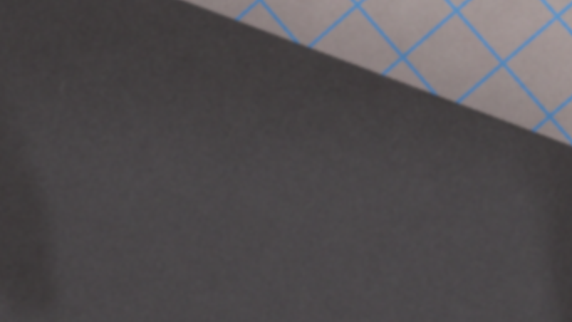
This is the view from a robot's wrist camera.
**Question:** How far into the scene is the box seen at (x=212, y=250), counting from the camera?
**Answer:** 0.138 m

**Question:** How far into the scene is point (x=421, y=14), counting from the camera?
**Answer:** 0.171 m

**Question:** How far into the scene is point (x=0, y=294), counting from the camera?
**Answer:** 0.142 m

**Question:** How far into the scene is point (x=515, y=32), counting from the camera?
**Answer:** 0.169 m

